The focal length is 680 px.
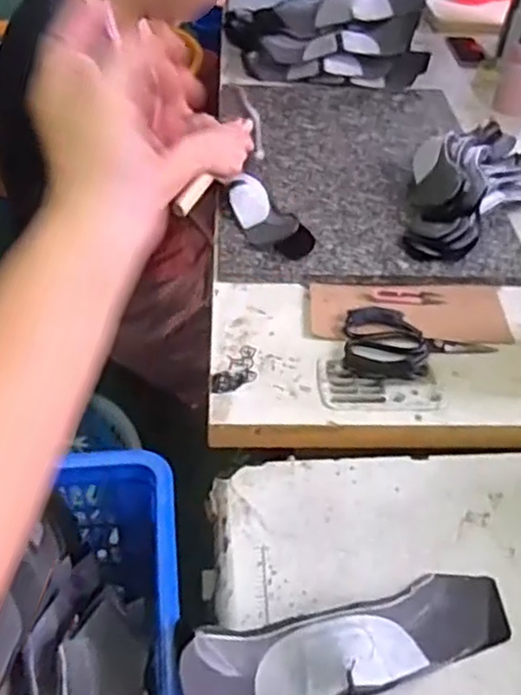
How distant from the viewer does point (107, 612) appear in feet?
2.123

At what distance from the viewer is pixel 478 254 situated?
37.51 inches

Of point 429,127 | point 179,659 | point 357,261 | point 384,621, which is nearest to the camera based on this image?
point 179,659

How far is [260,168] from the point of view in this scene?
1086mm

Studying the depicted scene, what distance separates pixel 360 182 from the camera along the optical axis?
1073 millimetres

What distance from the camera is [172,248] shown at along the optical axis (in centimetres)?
118.4

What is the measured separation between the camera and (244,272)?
35.97 inches

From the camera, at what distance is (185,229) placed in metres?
1.246

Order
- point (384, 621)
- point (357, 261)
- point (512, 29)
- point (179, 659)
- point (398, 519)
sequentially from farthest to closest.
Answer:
point (512, 29), point (357, 261), point (398, 519), point (384, 621), point (179, 659)

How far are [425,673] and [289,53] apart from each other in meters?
1.127

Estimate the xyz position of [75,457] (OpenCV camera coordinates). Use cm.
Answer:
(-18.6, 11.0, 69.5)

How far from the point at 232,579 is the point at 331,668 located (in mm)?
128

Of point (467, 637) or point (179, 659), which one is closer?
point (179, 659)

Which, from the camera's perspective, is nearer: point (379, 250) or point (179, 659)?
point (179, 659)

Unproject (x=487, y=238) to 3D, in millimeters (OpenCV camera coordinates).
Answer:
(327, -158, 977)

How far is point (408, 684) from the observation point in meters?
0.607

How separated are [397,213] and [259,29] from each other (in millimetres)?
571

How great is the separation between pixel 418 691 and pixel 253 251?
56.0 cm

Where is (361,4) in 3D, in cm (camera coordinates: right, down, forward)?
(19.5, -65.9, 127.9)

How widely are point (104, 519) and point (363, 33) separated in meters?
1.023

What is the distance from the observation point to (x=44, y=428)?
0.948ft

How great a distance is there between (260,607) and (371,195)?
64.2 cm

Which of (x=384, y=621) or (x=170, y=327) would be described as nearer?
(x=384, y=621)
